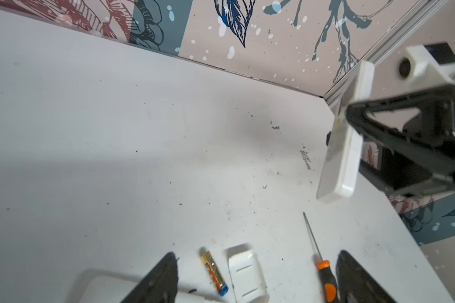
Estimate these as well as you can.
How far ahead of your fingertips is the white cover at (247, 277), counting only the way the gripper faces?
Approximately 8.6 cm.
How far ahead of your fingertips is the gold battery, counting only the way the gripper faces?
Approximately 7.6 cm.
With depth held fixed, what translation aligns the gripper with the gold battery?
The offset is 4.3 cm to the left and 12.5 cm down.
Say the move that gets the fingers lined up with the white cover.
0.8 cm to the left and 14.9 cm down.
